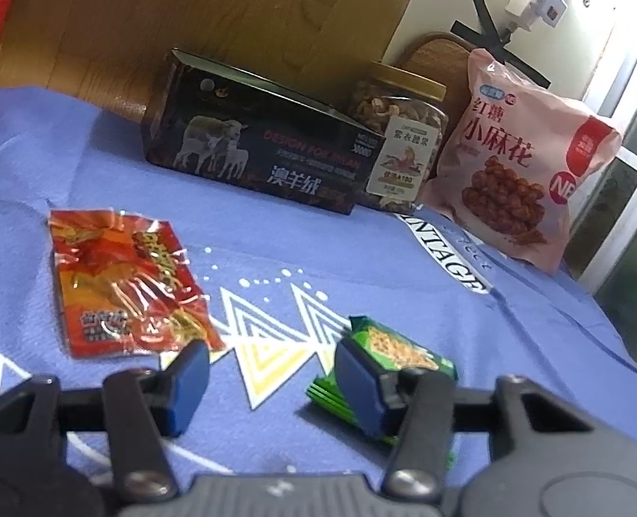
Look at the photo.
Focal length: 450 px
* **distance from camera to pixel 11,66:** 33.4 cm
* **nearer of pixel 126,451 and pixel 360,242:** pixel 126,451
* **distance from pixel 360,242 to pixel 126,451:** 31.9 cm
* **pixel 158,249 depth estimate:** 21.3 cm
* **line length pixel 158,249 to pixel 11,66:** 31.1 cm
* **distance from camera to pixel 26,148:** 24.0 cm
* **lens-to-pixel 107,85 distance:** 40.0 cm
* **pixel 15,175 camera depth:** 21.1 cm
